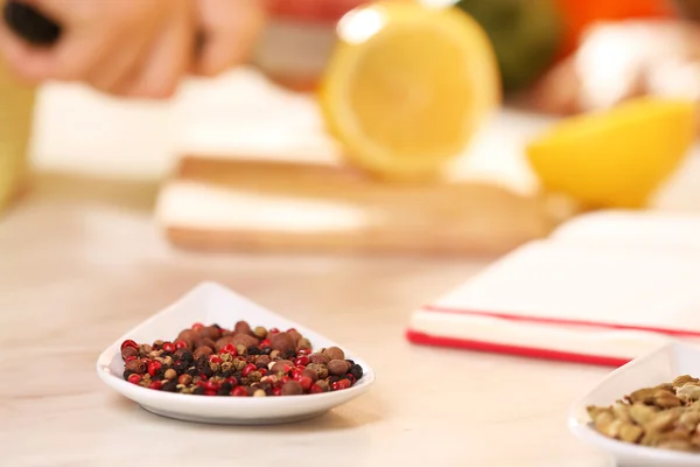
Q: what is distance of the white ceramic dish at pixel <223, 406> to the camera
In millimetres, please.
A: 489 mm
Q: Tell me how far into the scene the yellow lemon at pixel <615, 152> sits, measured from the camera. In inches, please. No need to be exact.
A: 30 in
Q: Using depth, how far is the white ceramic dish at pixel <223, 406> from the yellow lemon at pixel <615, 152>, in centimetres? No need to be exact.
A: 33 cm
